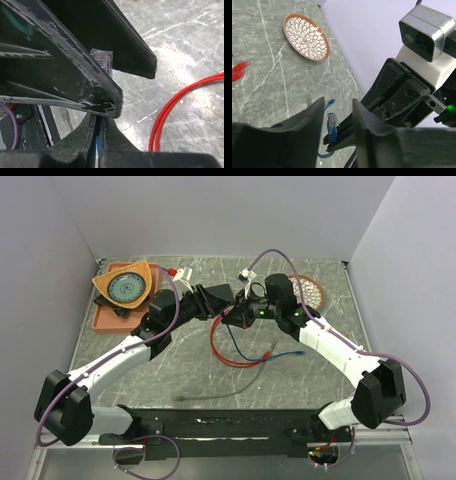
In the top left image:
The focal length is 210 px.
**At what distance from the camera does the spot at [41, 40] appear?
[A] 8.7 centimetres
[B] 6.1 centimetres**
A

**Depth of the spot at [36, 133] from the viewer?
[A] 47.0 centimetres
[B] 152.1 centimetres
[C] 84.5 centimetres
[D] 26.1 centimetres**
A

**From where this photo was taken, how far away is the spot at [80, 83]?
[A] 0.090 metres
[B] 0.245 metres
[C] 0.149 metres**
A

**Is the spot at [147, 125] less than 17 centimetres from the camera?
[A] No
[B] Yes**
A

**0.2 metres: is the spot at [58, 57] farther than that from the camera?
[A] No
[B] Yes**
A

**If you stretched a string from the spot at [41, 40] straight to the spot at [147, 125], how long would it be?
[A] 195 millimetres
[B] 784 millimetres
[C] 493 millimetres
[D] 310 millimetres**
D

